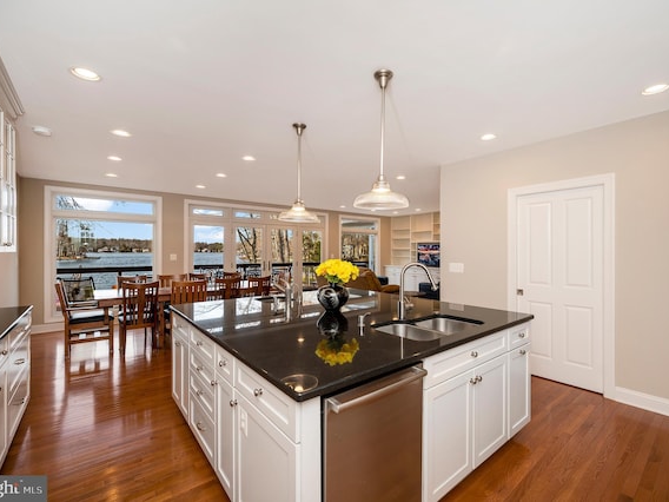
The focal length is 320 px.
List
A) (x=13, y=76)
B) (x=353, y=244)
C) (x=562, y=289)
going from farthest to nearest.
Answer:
1. (x=353, y=244)
2. (x=562, y=289)
3. (x=13, y=76)

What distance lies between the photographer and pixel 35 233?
5.32 metres

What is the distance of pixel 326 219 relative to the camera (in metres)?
8.74

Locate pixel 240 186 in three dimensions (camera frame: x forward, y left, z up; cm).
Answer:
(577, 165, 113)

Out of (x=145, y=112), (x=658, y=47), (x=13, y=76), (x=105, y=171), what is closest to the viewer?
(x=658, y=47)

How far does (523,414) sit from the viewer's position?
221 cm

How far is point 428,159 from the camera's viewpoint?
3.97m

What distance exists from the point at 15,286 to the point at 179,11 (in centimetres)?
550

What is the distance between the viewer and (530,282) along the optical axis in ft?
11.2

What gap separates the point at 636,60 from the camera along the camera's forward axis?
6.22ft

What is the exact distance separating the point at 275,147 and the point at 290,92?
132cm

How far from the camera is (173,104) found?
255 cm

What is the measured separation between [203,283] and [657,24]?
14.9 feet

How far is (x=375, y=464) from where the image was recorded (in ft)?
4.28

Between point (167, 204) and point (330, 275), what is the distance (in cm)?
529

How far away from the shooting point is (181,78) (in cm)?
218

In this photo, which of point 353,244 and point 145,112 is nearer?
point 145,112

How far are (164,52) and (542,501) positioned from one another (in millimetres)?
3231

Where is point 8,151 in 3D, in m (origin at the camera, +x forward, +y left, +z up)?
(2.41, 2.36, 0.72)

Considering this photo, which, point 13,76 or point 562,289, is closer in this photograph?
point 13,76

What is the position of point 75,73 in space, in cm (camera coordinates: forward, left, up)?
(214, 167, 115)

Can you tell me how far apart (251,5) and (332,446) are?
193 centimetres

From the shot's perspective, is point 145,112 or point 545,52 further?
point 145,112
